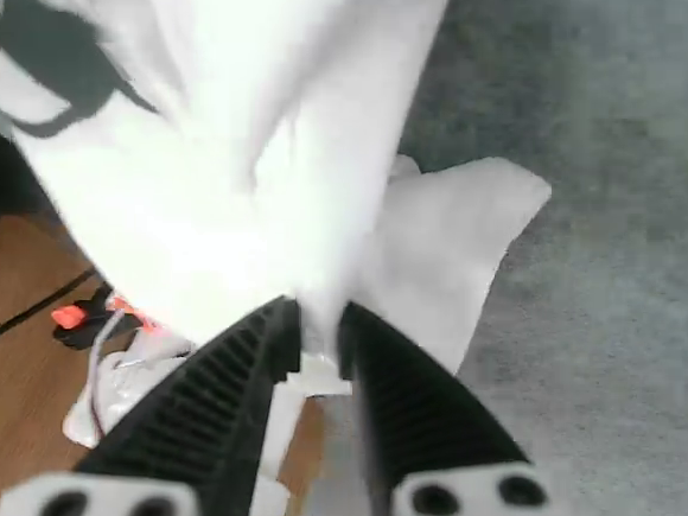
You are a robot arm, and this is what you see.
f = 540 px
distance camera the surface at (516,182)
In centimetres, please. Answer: approx. 14.1 centimetres
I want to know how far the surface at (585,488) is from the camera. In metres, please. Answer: approx. 0.278 metres
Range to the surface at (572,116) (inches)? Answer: approx. 4.8 inches
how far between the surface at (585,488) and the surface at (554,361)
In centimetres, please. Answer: approx. 12.0 centimetres
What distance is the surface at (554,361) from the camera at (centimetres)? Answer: approx. 20.0 centimetres
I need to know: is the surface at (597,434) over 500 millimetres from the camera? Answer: nope
